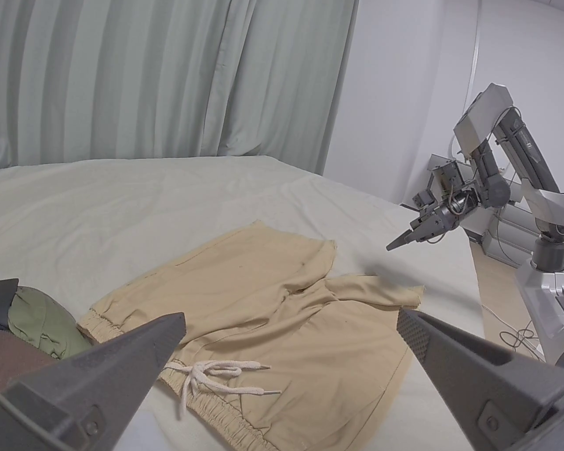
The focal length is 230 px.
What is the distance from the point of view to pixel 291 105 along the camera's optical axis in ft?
5.563

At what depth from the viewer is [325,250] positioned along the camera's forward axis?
0.516m

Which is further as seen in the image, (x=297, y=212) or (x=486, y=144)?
(x=297, y=212)

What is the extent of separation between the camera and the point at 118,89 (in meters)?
0.801

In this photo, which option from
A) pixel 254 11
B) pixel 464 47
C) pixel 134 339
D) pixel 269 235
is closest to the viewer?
pixel 134 339

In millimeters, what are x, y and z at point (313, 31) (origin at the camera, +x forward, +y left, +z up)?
(1454, -254, 1560)

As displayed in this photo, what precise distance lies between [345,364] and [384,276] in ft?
0.909

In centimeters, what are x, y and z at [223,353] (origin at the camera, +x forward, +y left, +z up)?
(25.3, 6.9, -15.3)

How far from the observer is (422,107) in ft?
6.069

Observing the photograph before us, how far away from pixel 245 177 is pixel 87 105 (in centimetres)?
82.5

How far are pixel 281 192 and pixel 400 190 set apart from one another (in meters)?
1.802

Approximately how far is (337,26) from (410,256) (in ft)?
7.044

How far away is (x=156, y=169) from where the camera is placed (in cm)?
91.4

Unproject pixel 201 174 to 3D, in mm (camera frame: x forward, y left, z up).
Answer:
(974, 359, 225)

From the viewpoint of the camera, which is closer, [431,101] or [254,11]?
[254,11]

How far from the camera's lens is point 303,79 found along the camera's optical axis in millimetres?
1658

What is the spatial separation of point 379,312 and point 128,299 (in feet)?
1.332

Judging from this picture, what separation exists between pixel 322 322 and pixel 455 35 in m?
3.168

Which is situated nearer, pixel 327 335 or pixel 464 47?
pixel 327 335

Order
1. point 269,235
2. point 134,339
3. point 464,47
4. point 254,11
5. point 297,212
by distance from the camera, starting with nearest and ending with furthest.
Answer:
point 134,339
point 269,235
point 297,212
point 254,11
point 464,47

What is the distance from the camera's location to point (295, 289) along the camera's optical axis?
1.237ft

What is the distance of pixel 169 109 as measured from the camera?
1.060 meters

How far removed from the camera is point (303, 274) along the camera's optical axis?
0.399 m
